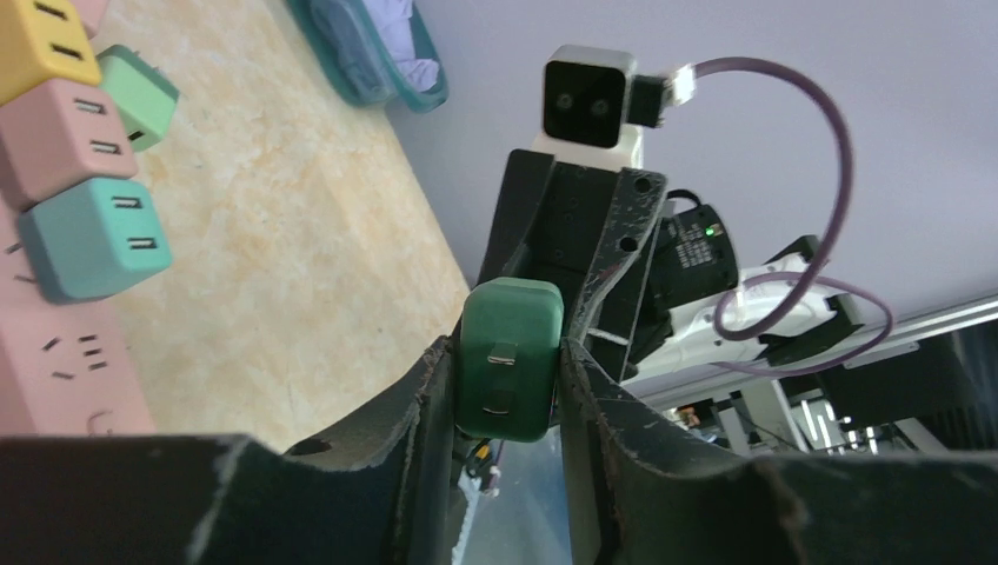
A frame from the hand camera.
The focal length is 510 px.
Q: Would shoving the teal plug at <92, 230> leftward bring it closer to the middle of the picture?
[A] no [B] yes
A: [A] no
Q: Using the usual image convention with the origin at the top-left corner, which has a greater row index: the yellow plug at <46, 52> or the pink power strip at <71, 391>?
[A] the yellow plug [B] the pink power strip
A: [B] the pink power strip
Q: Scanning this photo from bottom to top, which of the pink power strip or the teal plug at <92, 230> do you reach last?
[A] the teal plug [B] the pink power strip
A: [A] the teal plug
